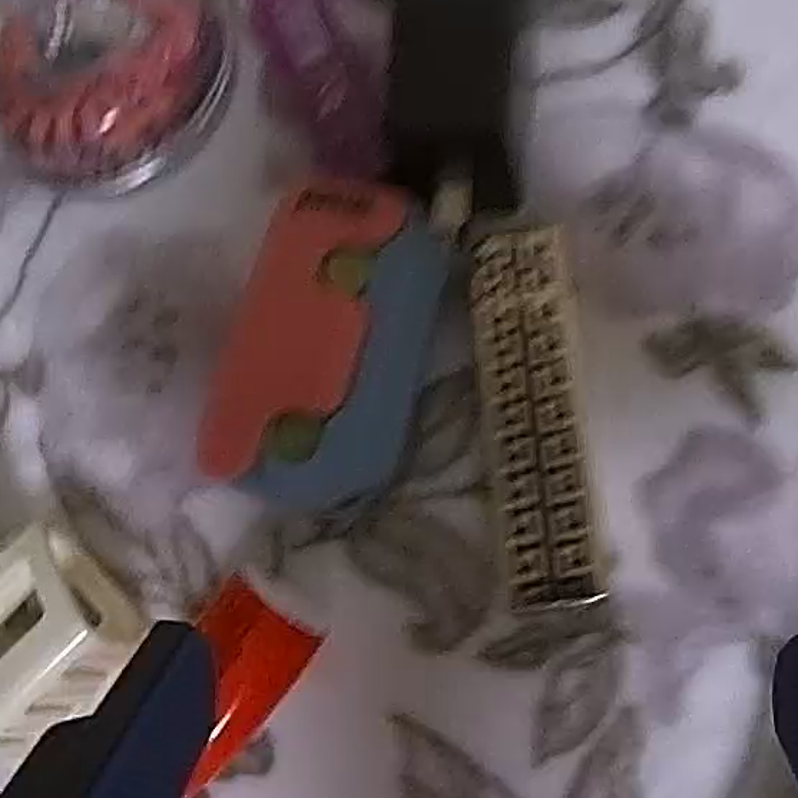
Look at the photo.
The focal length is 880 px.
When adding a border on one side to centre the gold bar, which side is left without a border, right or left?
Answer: left
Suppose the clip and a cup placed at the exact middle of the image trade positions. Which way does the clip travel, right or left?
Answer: right
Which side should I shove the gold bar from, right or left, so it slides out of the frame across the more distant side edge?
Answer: right
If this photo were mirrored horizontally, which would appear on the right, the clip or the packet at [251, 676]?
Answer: the clip
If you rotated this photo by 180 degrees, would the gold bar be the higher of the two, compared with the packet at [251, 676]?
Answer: no
